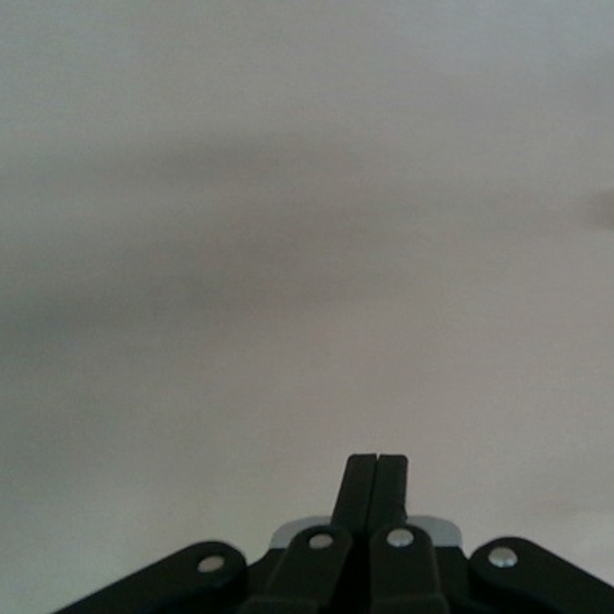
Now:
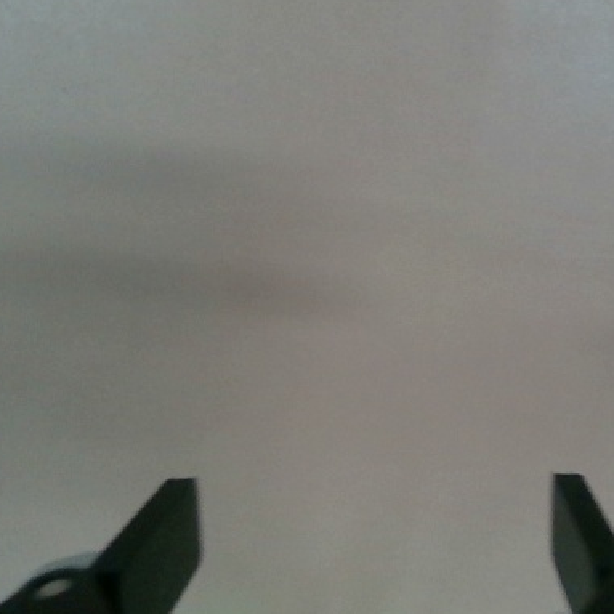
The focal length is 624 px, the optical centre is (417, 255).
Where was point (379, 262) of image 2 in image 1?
[78, 194]
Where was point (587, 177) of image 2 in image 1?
[276, 57]
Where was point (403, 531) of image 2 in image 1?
[204, 469]
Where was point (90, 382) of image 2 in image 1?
out of view
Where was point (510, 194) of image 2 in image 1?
[197, 92]
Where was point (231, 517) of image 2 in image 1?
[20, 489]
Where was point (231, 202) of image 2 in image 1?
out of view
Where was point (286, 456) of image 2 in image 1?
[54, 417]
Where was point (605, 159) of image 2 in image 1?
[290, 33]
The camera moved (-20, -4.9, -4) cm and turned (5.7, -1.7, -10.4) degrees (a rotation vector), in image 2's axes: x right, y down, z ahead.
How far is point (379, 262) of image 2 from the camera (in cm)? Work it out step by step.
Same point in image 1: (78, 194)
Lens distortion: small
Without the rotation = (78, 194) rotated by (-5.7, 1.7, 10.4) degrees = (115, 199)
Parallax in x = 115 - 379 = -264 px
Pixels from centre = 115 - 417 = -302 px
Depth = (focal length × move right - pixels from centre × move ahead) / parallax = (624 × (-20) - (-302) × (-4)) / (-264) = (-12480 - 1208) / (-264) = -13688 / (-264) = 51.8 cm
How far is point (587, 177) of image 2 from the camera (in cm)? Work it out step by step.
Same point in image 1: (276, 57)
Lens distortion: small
Without the rotation = (276, 57) rotated by (-5.7, 1.7, 10.4) degrees = (330, 104)
Parallax in x = 330 - 587 = -257 px
Pixels from centre = 330 - 417 = -87 px
Depth = (focal length × move right - pixels from centre × move ahead) / parallax = (624 × (-20) - (-87) × (-4)) / (-257) = (-12480 - 348) / (-257) = -12828 / (-257) = 49.9 cm
